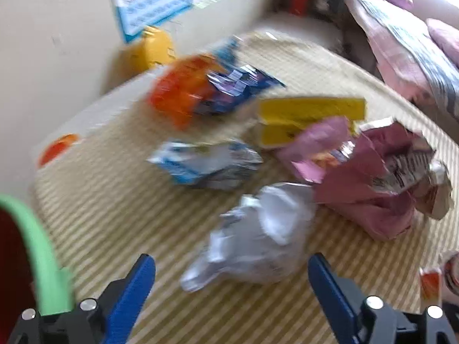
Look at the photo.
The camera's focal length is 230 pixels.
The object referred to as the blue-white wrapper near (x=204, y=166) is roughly 0.089 meters long.
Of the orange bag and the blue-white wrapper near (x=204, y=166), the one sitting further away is the orange bag.
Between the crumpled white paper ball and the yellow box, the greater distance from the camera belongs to the yellow box.
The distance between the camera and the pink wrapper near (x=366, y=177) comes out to 0.139 meters.
